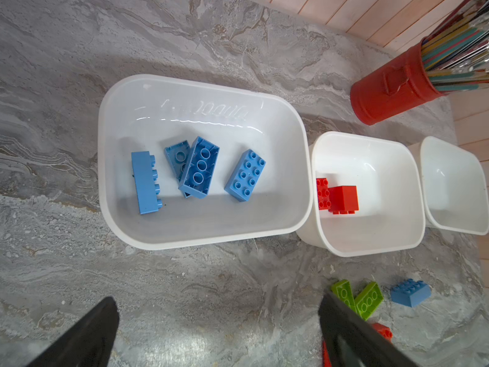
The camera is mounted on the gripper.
Please report the left/right offset of the red lego at (341, 194) from the gripper. Report lengths in millimeters.
right by 196
Please report the left/right offset of the blue brick at (247, 171) from the gripper. Report lengths in millimeters.
right by 40
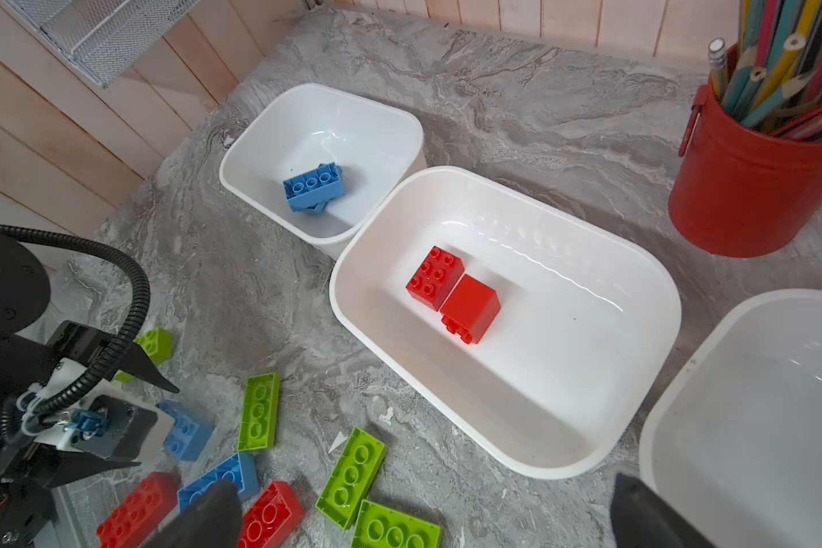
Please report the left/right offset of the green brick at (364, 452) from the gripper. Report lengths in millimeters.
left by 56
Please report the left/right offset of the lime green lego at (261, 393) from the gripper. Report lengths in millimeters.
left by 165
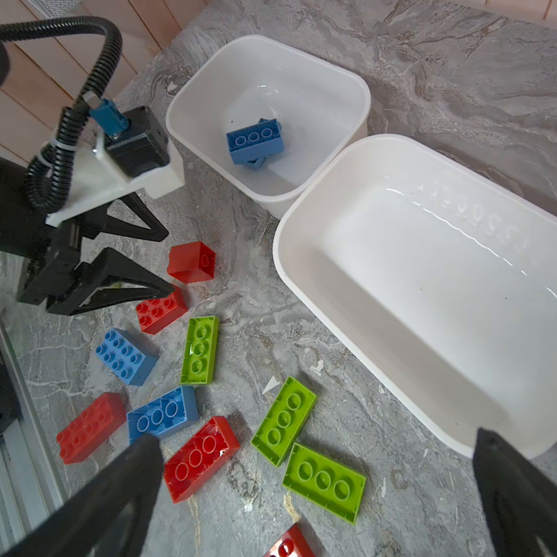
Please report the left/right offset of the green brick at (291, 409) from the gripper. Report lengths in millimeters.
left by 28
Please report the left/right offset of the lime green lego at (198, 365) from the gripper. Report lengths in millimeters.
left by 129
